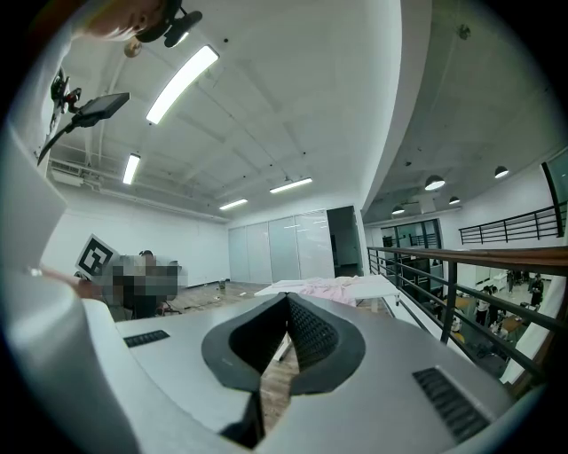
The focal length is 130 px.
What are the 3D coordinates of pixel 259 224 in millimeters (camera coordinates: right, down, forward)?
(-1115, -180, 5065)

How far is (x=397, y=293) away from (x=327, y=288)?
560 mm

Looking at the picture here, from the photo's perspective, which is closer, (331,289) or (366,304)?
(331,289)

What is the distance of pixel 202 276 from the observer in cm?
441.5

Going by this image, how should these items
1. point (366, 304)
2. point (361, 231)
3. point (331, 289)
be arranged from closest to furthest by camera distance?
point (331, 289) < point (366, 304) < point (361, 231)

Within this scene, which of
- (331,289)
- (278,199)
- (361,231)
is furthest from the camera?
(278,199)

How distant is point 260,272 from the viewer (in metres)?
4.81

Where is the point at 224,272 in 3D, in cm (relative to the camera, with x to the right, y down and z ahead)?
(-276.1, 185.8, 524.7)

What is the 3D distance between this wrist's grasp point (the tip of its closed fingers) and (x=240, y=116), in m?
3.29

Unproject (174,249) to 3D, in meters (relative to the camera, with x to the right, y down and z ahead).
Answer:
(-3.898, 0.690, 3.716)

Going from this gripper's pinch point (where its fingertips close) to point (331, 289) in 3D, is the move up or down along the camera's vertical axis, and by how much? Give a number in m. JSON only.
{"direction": "down", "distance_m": 0.458}

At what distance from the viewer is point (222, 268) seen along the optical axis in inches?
205.78

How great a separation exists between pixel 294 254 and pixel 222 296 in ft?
8.29

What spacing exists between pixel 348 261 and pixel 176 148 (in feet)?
26.19

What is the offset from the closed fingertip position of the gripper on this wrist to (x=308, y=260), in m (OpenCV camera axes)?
(0.645, 0.936, 4.073)

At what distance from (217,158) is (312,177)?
3.04 m

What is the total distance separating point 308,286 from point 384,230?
6.66 metres

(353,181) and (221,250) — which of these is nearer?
(353,181)

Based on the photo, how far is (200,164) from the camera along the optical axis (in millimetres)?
3284

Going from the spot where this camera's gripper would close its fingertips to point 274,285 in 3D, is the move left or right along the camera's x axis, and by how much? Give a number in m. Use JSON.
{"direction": "left", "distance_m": 0.150}

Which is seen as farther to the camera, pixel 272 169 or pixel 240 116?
pixel 272 169

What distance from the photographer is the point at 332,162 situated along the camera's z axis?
3.71m

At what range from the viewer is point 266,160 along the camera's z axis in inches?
139.52

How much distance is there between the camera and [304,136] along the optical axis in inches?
109.97

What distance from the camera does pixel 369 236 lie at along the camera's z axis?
5.86 metres

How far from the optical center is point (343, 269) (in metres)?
5.79

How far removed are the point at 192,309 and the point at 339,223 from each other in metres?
6.53
